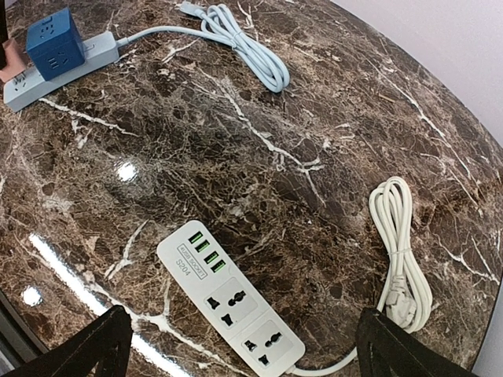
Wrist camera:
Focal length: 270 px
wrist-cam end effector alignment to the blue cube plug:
left 8.5 inches, then up 5.3 inches
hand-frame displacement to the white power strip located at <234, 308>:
left 0.3 inches, then down 3.7 inches, then forward 3.4 inches
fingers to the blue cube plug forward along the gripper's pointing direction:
8.2 inches
